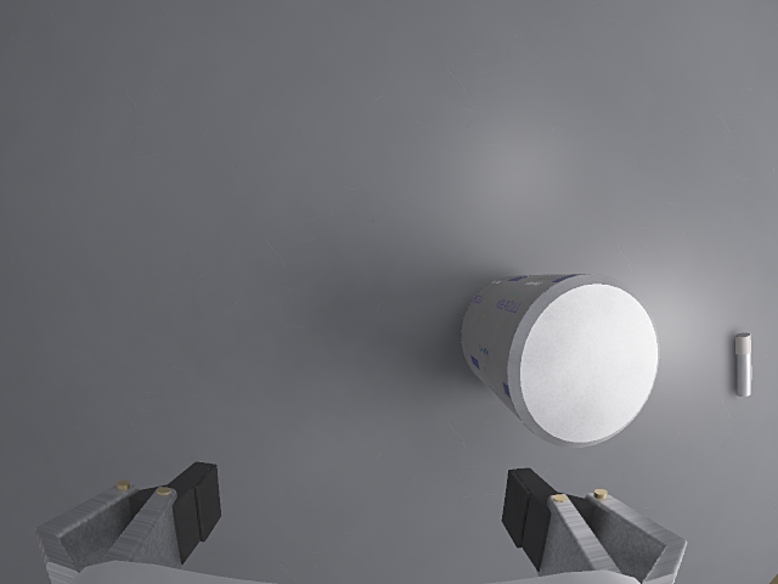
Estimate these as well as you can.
**Question:** The battery: lateral and vertical shift needed to align the TCP?
A. 30 centimeters right, 2 centimeters up
B. 30 centimeters left, 2 centimeters up
**Answer:** A. 30 centimeters right, 2 centimeters up

**Question:** Would the hand remain short of the battery following a 5.7 centimeters forward move along its axis?
A. Yes
B. No
**Answer:** A. Yes

**Question:** Lateral offset direction of the can relative to the TCP: left or right?
A. right
B. left
**Answer:** A. right

**Question:** How much should the hand move in the plane normal to the approach direction to point right at the spot at (344, 124)?
A. 1 centimeter left, 18 centimeters up
B. 1 centimeter left, 18 centimeters down
**Answer:** A. 1 centimeter left, 18 centimeters up

**Question:** How far does the TCP still need to travel forward to reach the level of the can? No need to be exact.
**Answer:** 1 centimeter

**Question:** Robot, how far forward along the gripper's axis is the spot at (9, 522) from your fingertips?
A. 8 centimeters
B. 14 centimeters
**Answer:** B. 14 centimeters

